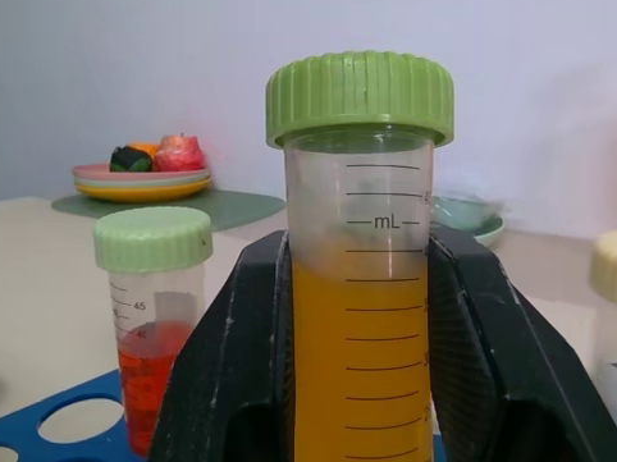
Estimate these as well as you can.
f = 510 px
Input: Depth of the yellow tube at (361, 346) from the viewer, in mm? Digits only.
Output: 83
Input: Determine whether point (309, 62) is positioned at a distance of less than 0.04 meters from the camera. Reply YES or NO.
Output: NO
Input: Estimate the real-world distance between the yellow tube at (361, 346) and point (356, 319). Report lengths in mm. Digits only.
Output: 5
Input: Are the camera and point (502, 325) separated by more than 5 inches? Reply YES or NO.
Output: NO
